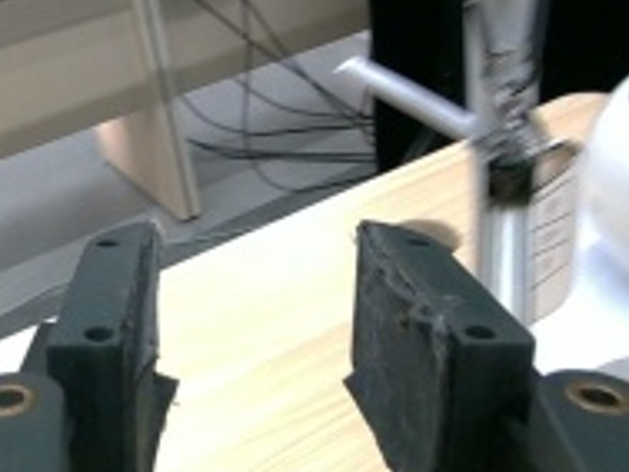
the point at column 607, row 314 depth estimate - 0.37 m
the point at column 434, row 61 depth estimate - 1.60 m
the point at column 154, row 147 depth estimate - 1.95 m
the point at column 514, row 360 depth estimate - 0.08 m
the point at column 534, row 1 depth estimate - 0.24 m
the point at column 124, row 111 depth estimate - 1.75 m
